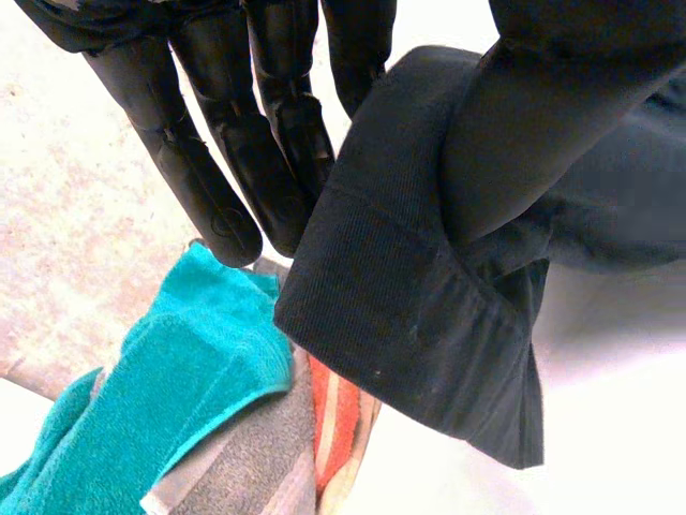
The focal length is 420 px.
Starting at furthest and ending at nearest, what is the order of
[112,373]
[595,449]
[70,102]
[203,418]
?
[70,102] → [112,373] → [203,418] → [595,449]

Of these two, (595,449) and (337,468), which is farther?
(337,468)

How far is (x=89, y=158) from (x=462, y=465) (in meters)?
0.605

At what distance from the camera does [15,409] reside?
0.608m

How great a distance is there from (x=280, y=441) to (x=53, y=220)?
19.52 inches

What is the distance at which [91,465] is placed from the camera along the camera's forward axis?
31.5 centimetres

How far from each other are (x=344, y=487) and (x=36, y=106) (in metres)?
0.594

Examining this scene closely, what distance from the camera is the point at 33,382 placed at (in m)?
0.638

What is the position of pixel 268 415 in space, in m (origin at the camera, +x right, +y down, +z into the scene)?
(-0.060, 0.122, 0.332)

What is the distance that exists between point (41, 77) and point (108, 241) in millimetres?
231

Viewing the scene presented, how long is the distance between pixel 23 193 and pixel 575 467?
689 millimetres

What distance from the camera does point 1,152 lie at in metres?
0.542

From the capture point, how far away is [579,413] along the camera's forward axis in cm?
26.9

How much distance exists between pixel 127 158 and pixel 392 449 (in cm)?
54.5

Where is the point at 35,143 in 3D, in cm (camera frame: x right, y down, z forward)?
(-41.0, -15.7, 55.5)

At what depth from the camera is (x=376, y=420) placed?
1.122ft

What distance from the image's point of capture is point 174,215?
666mm

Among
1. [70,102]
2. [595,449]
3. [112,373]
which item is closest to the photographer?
[595,449]

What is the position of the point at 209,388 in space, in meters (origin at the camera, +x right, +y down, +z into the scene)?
(-0.105, 0.100, 0.327)

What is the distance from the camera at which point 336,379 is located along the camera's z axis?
0.348 meters

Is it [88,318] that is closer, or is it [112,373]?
[112,373]

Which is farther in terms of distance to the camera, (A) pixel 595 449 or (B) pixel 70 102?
(B) pixel 70 102

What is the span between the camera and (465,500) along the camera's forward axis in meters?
0.272
